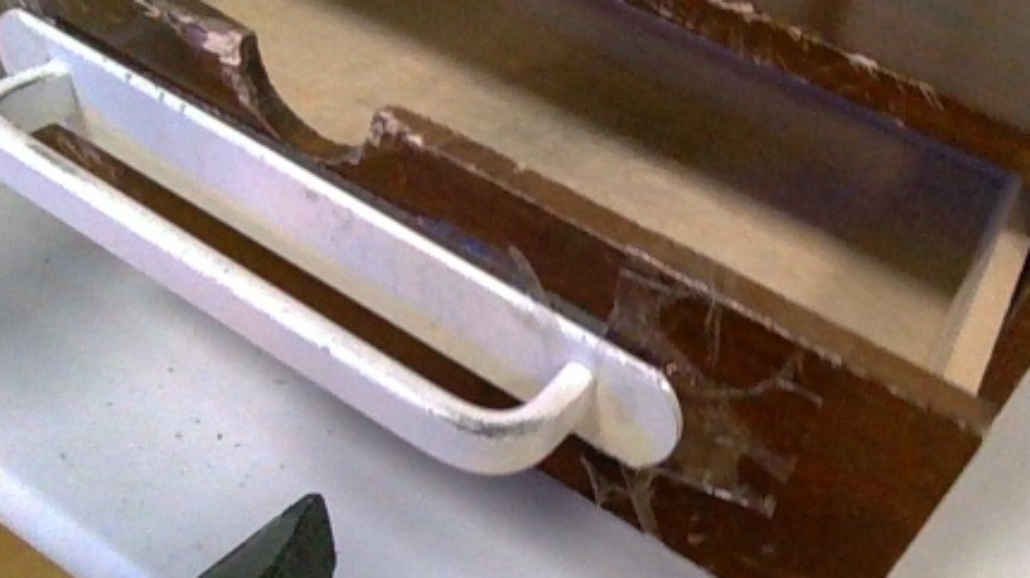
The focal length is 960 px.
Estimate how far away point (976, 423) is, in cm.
17.3
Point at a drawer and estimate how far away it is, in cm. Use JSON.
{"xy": [837, 280], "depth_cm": 31.9}
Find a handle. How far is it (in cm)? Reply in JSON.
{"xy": [632, 423], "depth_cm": 20.8}
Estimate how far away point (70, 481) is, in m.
0.346
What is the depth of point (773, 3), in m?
0.259
